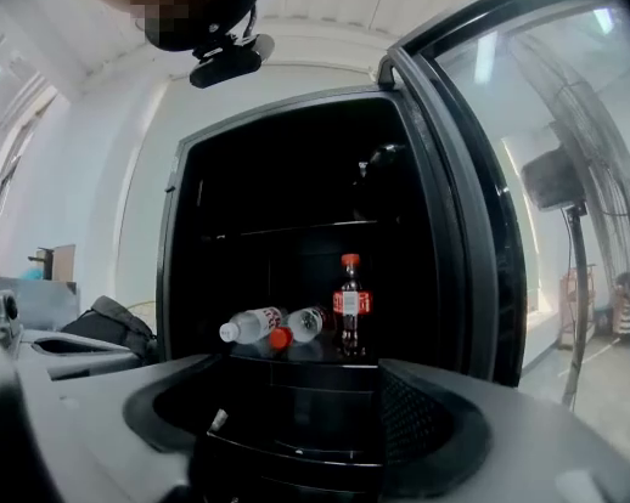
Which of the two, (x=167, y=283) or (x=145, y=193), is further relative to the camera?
(x=145, y=193)

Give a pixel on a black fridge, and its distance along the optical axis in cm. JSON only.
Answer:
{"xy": [187, 270], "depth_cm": 24.0}

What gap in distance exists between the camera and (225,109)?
98.2 centimetres

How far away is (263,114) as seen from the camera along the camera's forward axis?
239mm

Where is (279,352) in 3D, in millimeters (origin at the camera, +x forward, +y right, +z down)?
(264, -56, 163)

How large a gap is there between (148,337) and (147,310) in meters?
0.24

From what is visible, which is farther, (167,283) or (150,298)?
(150,298)

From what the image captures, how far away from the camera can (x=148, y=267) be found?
0.75 m

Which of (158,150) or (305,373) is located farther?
(158,150)

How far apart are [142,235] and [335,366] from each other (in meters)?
1.16

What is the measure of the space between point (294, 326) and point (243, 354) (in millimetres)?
120

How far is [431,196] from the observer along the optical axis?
16.8cm

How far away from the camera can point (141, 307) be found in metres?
0.57

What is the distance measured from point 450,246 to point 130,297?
50.41 inches

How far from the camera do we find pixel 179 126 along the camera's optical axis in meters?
0.94

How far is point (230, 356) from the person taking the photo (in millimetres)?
253

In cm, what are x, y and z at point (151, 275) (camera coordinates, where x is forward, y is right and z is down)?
(74.5, -85.2, 10.7)

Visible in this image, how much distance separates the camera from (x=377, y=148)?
240 millimetres
